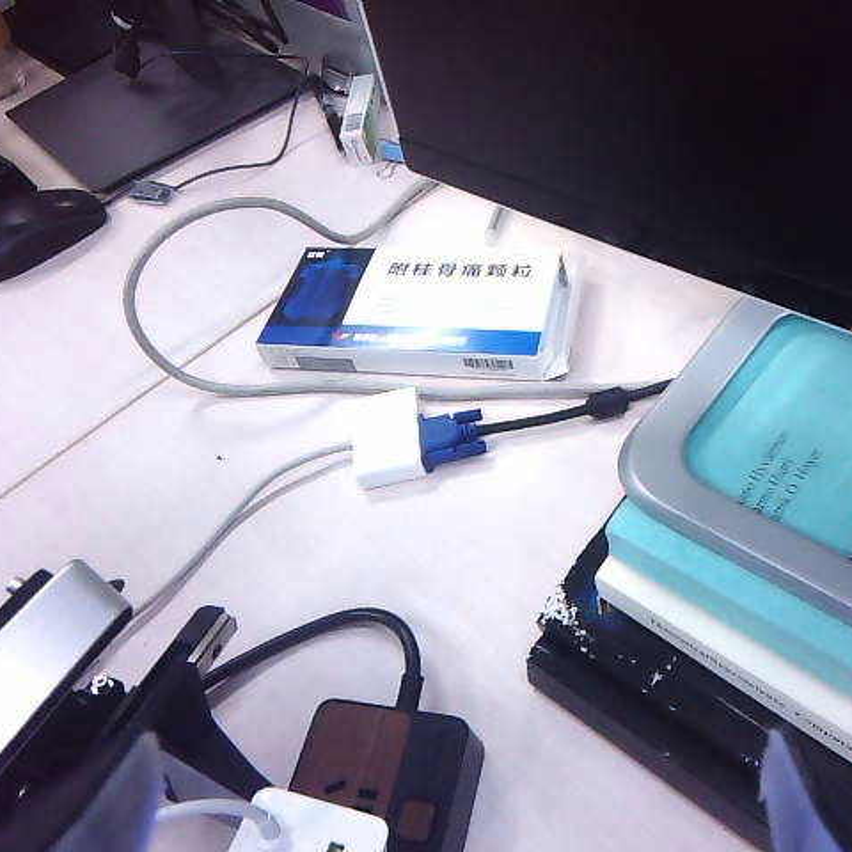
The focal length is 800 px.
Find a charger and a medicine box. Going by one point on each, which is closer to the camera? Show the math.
Charger: at (323, 824), depth ≈ 25.5 cm
Medicine box: at (419, 315), depth ≈ 52.5 cm
Comparison: 25.5 < 52.5
Closer: charger
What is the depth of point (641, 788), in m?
0.352
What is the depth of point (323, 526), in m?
0.461
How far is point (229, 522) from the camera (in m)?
0.469
